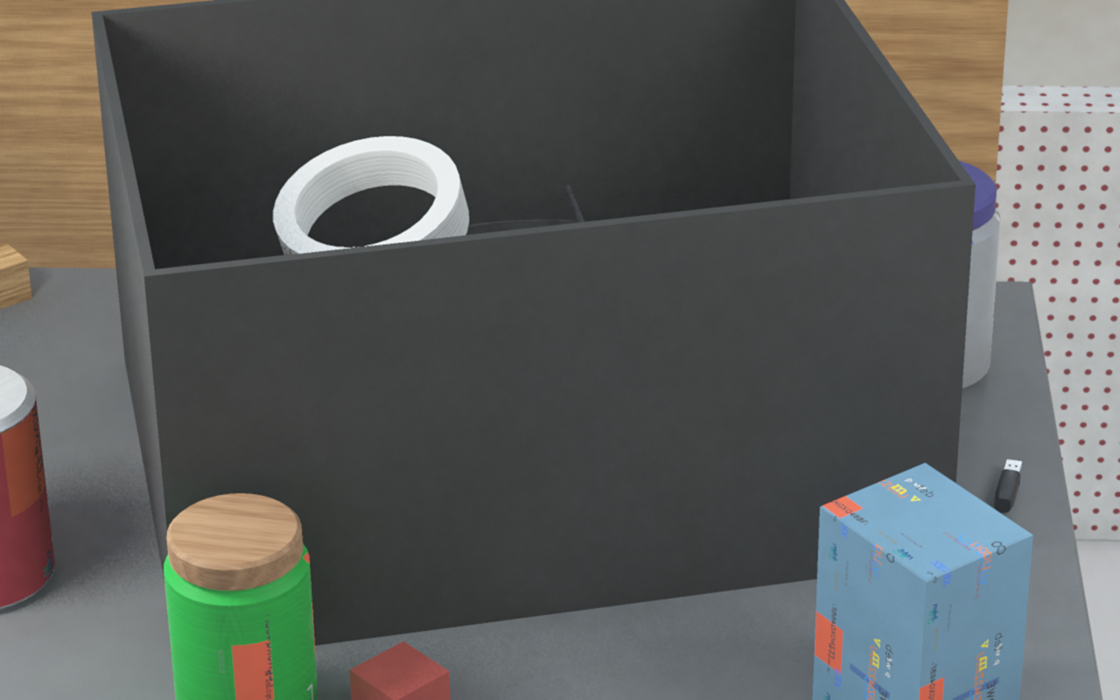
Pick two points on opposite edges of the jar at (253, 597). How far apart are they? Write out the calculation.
True size ≈ 6.7 cm
Endpoints: (167, 603), (310, 594)
Size in the image = √((310 - 167)² + (603 - 594)²) = 143 px
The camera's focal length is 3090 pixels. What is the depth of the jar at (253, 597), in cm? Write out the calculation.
Depth = focal length × true size / size in the image = 3090 × 6.7 / 143 = 144.8 cm
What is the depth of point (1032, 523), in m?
1.629
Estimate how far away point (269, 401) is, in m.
1.466
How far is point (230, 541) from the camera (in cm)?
143.2
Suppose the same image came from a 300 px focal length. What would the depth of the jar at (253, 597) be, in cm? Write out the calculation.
Depth = focal length × true size / size in the image = 300 × 6.7 / 143 = 14.1 cm
